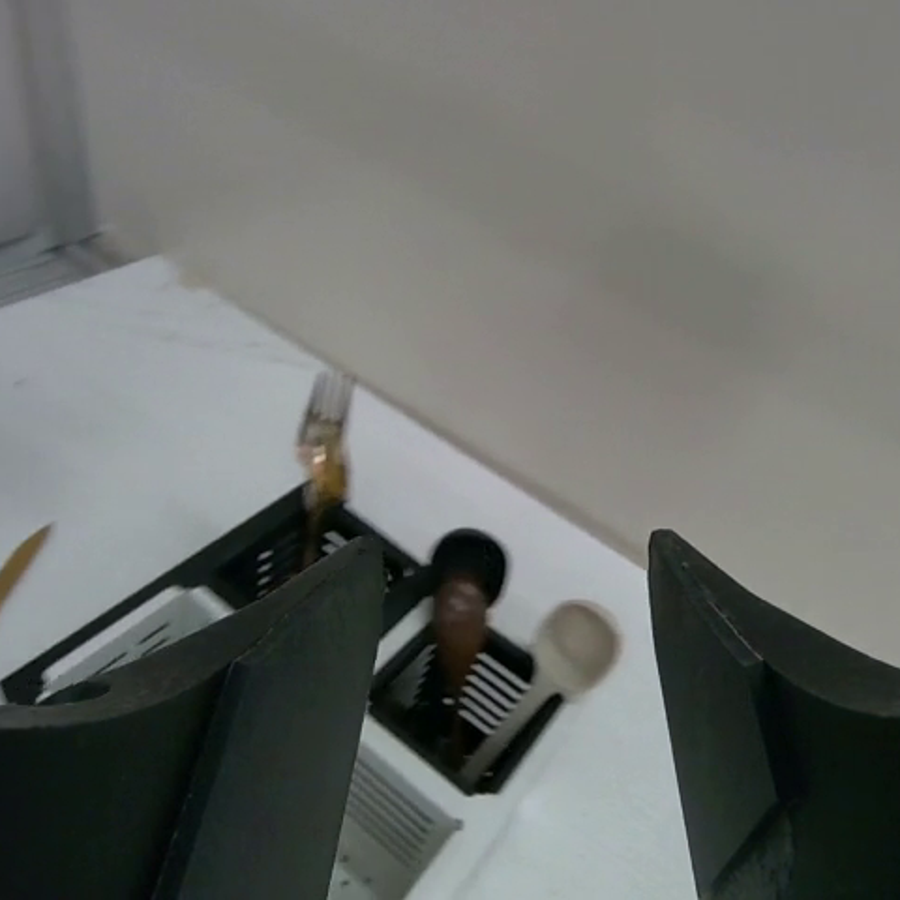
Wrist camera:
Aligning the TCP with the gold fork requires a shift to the left.
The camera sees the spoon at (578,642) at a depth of 397 mm.
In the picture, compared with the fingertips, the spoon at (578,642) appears lower.
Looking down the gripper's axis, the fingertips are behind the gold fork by 216 mm.
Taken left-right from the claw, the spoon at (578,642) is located 25 mm right.
